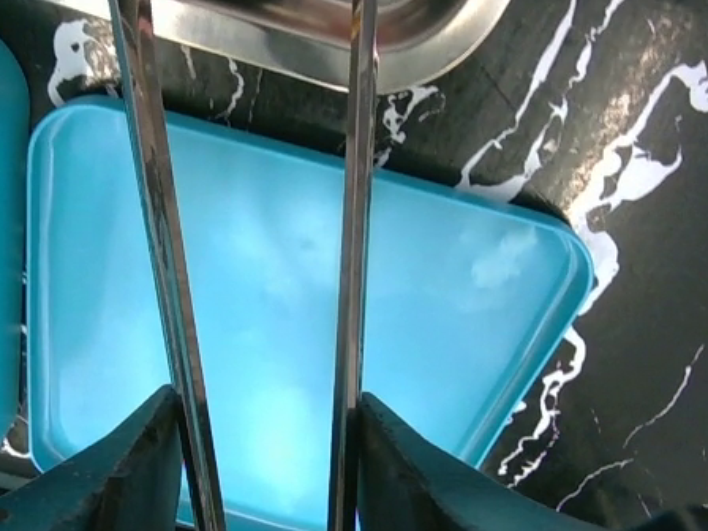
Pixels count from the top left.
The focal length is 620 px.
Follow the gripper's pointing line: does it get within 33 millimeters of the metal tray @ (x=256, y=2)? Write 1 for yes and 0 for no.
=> 0
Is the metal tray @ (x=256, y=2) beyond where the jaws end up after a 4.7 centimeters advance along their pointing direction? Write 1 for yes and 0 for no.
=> 1
